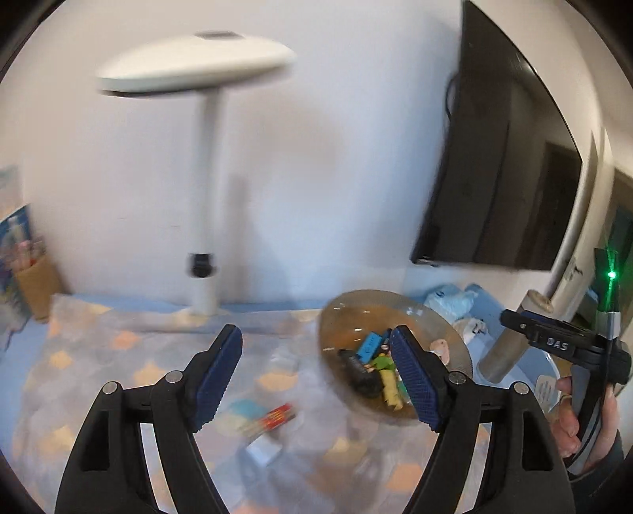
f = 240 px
camera to the surface at (125, 154) distance pls
(Unit: inches) Roughly is fine. Format: JSON
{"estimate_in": 10}
Estimate, in the real 3D scene, the distance from the surface at (172, 176) to the surface at (500, 306). (Unit: inches) Roughly is fine. Format: JSON
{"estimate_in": 30}
31 inches — is the surface at (500, 306) closer than that to the camera? Format: JSON
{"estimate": true}
How far back from the surface at (247, 86) is the surface at (495, 238) along the optical axis? (Unit: inches) Roughly is fine. Format: JSON
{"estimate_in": 6}
Where along the depth axis is the surface at (172, 176), counting from the camera? (Unit: inches) Roughly is fine. Format: JSON
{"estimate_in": 12}
